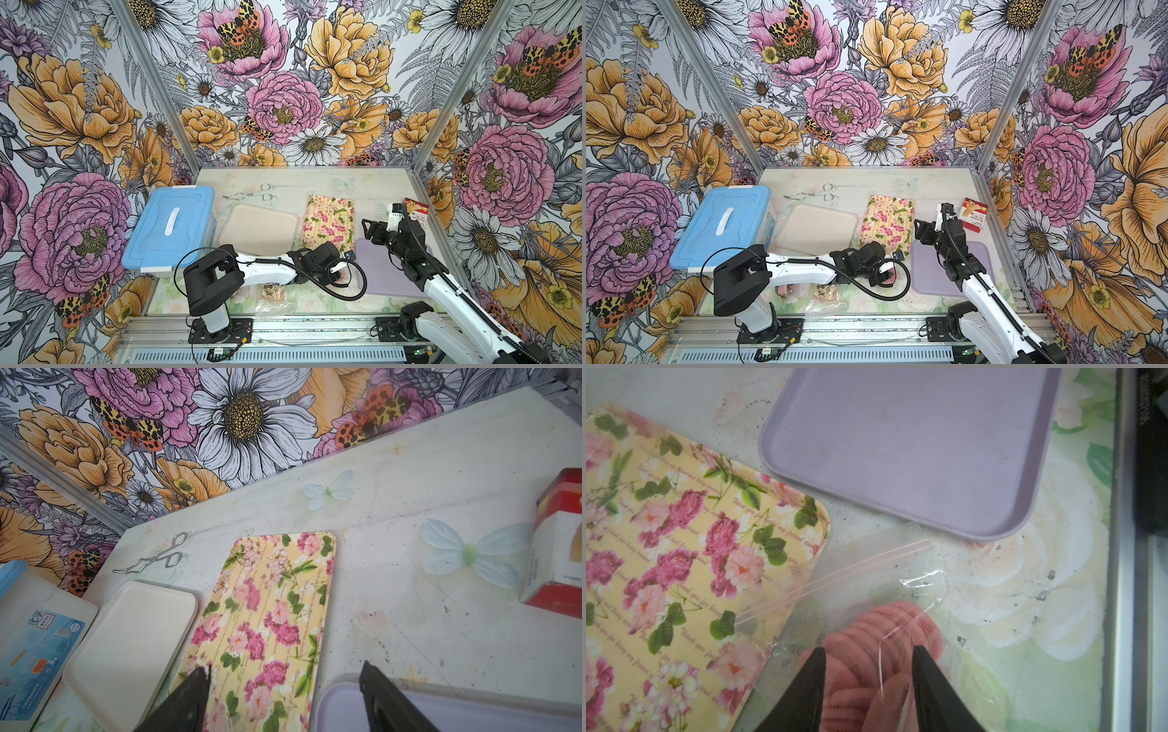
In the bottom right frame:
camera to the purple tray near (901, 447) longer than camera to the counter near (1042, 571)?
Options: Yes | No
Yes
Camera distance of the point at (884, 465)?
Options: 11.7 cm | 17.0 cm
17.0 cm
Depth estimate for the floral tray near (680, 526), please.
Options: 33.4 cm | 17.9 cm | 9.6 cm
17.9 cm
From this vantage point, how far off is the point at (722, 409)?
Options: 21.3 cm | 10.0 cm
21.3 cm
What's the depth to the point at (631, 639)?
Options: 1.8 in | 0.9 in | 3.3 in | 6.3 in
6.3 in
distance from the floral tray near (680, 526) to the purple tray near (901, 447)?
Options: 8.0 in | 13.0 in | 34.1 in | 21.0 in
8.0 in
